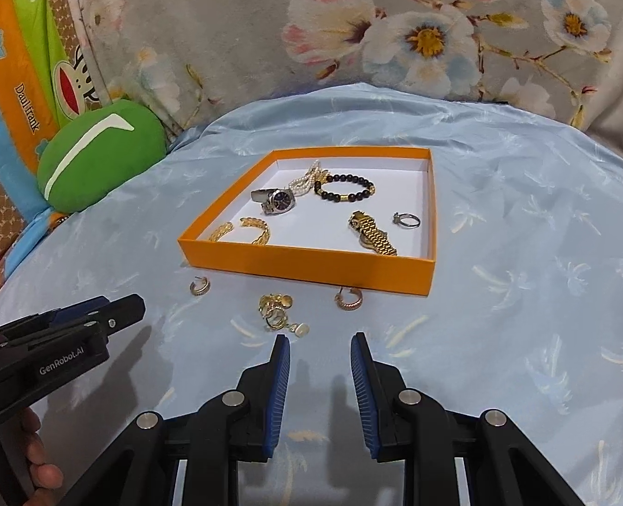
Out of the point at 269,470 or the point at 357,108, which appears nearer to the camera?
the point at 269,470

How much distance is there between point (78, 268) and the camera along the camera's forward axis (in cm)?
29.5

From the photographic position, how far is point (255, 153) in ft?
1.57

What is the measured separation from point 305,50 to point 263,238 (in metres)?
0.42

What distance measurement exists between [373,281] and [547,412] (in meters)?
0.14

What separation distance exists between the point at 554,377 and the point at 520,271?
9.0 cm

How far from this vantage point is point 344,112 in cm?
44.0

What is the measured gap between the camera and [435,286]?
18.7 centimetres

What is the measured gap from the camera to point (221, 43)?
0.45 m

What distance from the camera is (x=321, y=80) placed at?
19.42 inches

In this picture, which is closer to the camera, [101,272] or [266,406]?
[266,406]

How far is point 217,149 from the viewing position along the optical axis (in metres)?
0.51

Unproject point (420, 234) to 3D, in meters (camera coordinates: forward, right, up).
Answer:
(0.233, 0.093, 0.017)

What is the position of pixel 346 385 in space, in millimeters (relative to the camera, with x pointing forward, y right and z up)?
(143, 19, -71)

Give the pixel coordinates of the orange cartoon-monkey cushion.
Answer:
[25,101]

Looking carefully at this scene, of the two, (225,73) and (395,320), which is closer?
(395,320)

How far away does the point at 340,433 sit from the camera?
0.397ft

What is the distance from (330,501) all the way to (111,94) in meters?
0.94
